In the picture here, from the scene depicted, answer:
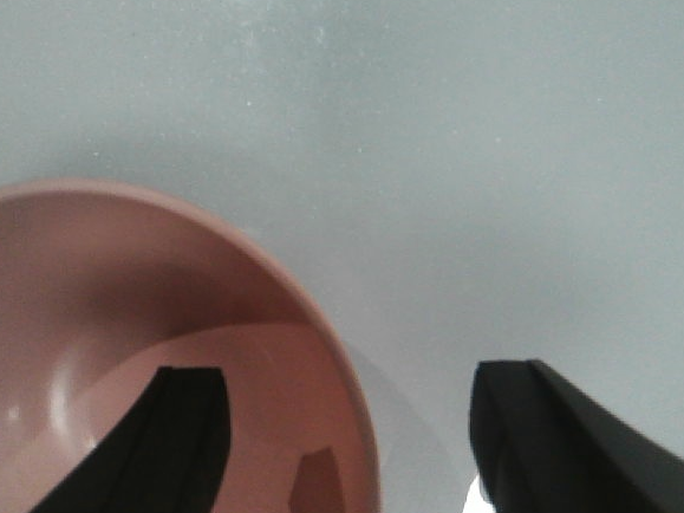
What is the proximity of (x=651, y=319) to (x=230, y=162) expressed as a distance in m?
0.140

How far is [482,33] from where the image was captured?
0.185 m

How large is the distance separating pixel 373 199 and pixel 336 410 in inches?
2.64

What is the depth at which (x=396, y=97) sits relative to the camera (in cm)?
18.8

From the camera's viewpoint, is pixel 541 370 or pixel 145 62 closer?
pixel 541 370

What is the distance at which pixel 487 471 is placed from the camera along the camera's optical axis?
100 mm

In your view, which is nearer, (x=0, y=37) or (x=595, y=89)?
(x=595, y=89)

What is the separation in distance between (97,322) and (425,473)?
11.2 cm

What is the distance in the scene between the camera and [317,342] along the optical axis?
0.550 feet

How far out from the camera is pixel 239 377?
17.8 centimetres

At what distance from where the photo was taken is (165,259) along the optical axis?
0.163m

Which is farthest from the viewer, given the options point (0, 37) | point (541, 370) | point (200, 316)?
point (0, 37)

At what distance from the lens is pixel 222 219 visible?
192 millimetres

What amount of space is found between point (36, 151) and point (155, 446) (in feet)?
0.493

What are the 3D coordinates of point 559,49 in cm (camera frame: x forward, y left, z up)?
(18.2, -6.8, 6.5)

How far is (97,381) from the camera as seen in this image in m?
0.186

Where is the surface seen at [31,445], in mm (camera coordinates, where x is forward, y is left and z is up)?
(181, 96, -58)

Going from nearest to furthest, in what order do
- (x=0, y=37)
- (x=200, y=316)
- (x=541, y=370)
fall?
(x=541, y=370) < (x=200, y=316) < (x=0, y=37)

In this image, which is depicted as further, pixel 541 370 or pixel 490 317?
pixel 490 317

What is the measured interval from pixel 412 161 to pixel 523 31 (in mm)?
53

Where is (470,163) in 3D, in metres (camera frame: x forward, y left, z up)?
(0.184, -0.041, 0.029)

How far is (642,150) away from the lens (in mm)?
179

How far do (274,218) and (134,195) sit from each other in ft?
0.189
